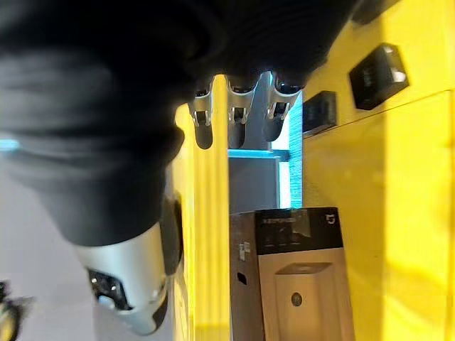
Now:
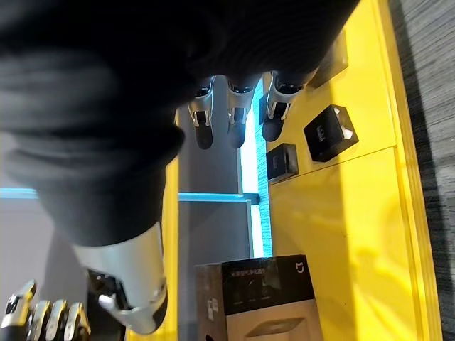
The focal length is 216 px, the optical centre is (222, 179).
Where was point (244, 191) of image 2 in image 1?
[273, 147]
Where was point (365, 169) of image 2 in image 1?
[416, 116]
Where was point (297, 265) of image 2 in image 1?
[328, 216]
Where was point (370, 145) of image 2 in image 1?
[424, 90]
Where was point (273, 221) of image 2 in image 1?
[305, 174]
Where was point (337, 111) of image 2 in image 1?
[388, 50]
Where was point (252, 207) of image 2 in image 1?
[281, 164]
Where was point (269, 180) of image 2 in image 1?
[304, 132]
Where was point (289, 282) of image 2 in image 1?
[319, 231]
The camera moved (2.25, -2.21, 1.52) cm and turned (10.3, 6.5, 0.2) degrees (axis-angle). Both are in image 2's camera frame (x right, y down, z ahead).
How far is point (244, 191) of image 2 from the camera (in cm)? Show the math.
In image 1: (273, 147)
Lens distortion: small
Without the rotation = (273, 147) rotated by (-10.3, -6.5, -0.2) degrees = (247, 186)
Shift in y = 186 − 191 = -5 px, too small to triangulate
Depth by eye ≈ 109.7 cm
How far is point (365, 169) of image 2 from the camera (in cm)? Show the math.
In image 1: (416, 116)
Lens distortion: small
Without the rotation = (416, 116) rotated by (-10.3, -6.5, -0.2) degrees = (370, 159)
Shift in y = 159 − 169 = -10 px
Pixels from centre = 159 − 179 = -20 px
Depth = (focal length × move down − pixels from centre × move ahead) ÷ shift = (216 × (-2.21) − (-20) × 1.52) ÷ (-10) = (-477.36 − (-30.4)) ÷ (-10) = -446.96 ÷ (-10) = 44.7 cm
